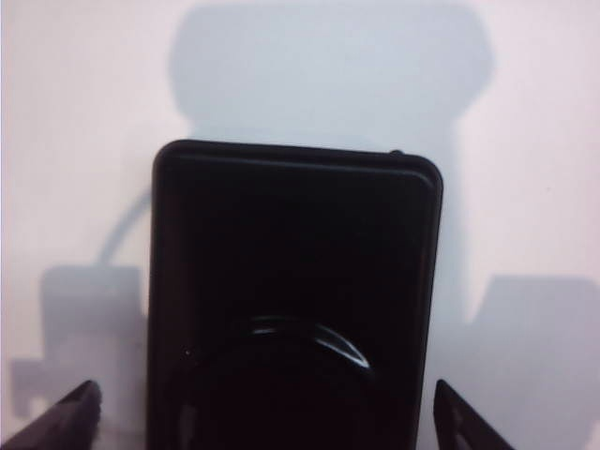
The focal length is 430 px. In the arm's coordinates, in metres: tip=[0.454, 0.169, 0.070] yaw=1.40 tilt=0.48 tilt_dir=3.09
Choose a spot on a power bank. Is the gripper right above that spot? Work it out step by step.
Power bank: at (295, 300)
Where the gripper would land: (265, 389)
Error right in the image ~ 0.006 m
Error up in the image ~ 0.019 m
Image right, in the arm's axes = (cos(yaw), sin(yaw)) = (cos(1.40), sin(1.40)) = (0.170, 0.985)
Image up, in the arm's axes = (-sin(yaw), cos(yaw)) = (-0.985, 0.170)
Move = error right * image right + error up * image up = 0.006 * (0.170, 0.985) + 0.019 * (-0.985, 0.170) = (-0.018, 0.009) m
Target = tip + move = (0.454, 0.169) + (-0.018, 0.009) = (0.436, 0.178) m
Length of the move = sqrt((-0.018)**2 + 0.009**2) = 0.02012 m
Lined up (within 0.02 m)? 0.02012 >= 0.02, so no
